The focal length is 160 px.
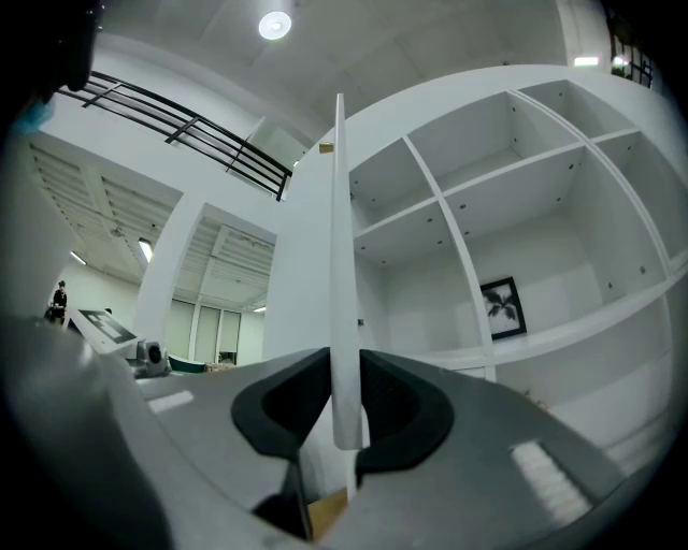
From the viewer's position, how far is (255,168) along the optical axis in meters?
1.75

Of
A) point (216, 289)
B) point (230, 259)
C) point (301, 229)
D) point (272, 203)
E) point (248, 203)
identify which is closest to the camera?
point (301, 229)

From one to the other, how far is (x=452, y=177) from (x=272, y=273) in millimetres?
1449

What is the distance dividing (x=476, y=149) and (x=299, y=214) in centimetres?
130.7

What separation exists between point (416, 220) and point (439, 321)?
0.30 metres

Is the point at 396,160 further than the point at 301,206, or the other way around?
the point at 301,206

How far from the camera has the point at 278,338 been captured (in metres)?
1.03

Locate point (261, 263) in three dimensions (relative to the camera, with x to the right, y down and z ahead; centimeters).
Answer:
(-140.3, -12.7, 248.0)

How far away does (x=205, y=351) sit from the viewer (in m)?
4.03

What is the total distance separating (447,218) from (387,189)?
1.414 ft

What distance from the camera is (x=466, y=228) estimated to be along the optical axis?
37.7 cm

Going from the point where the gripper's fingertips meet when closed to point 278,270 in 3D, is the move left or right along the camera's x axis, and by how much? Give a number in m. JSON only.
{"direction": "left", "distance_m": 0.570}

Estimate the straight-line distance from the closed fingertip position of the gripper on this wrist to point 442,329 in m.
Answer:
0.43

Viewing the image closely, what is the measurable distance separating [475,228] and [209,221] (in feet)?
7.20

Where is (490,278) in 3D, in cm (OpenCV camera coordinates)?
(40.0, 2.1, 36.4)

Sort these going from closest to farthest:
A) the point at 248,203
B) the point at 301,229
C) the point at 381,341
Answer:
1. the point at 381,341
2. the point at 301,229
3. the point at 248,203

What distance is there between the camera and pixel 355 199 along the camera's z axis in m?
0.60

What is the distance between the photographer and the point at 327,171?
4.149 feet

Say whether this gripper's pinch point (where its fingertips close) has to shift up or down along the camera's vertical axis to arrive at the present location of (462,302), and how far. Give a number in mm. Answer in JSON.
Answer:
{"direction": "down", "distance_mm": 35}

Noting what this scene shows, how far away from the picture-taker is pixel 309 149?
2903 millimetres

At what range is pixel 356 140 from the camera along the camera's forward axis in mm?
1086

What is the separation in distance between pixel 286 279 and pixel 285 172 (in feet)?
6.15

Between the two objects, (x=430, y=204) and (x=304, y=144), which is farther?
(x=304, y=144)

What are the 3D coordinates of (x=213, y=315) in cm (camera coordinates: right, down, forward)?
(-460.2, 151.4, 454.5)

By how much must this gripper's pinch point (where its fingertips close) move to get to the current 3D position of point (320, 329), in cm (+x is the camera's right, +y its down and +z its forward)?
(-12.3, 23.5, 66.5)

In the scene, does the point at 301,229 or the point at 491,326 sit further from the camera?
the point at 301,229

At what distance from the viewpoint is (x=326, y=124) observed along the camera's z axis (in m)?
2.89
